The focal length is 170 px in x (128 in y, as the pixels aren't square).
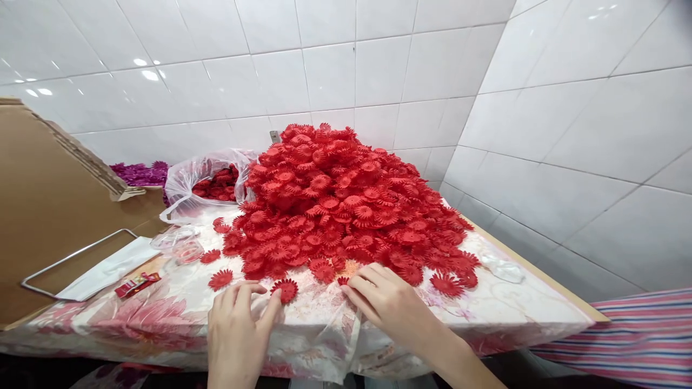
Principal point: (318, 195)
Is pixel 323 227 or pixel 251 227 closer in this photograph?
pixel 323 227

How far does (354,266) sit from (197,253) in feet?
1.077

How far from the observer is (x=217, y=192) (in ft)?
1.887

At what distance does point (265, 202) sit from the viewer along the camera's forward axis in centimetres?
44.1

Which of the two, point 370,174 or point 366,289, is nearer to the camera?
point 366,289

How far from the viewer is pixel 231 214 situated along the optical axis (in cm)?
52.2

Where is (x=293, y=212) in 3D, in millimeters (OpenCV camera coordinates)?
(-64, 59, 437)

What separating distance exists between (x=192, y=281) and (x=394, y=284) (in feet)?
1.105

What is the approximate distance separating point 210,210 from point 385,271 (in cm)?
54.1

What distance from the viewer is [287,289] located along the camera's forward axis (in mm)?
269

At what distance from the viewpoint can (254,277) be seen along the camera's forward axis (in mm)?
296

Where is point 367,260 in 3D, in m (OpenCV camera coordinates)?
(0.087, 0.155, 0.309)

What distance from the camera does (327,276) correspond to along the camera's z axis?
0.936ft

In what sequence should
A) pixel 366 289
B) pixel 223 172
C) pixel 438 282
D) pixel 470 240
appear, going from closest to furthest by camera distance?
pixel 366 289
pixel 438 282
pixel 470 240
pixel 223 172

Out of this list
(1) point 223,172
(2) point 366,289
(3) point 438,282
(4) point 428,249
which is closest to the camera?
(2) point 366,289

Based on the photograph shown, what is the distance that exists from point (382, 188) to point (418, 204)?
3.47 inches

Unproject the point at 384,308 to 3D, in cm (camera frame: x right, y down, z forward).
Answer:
(6.7, 15.5, 17.7)

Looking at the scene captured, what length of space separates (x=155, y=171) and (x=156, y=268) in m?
0.464

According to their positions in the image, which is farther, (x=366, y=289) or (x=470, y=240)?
(x=470, y=240)

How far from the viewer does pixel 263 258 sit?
30.8 centimetres

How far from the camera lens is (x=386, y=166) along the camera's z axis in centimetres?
48.0

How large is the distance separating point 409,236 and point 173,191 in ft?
1.931

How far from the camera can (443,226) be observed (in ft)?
1.156
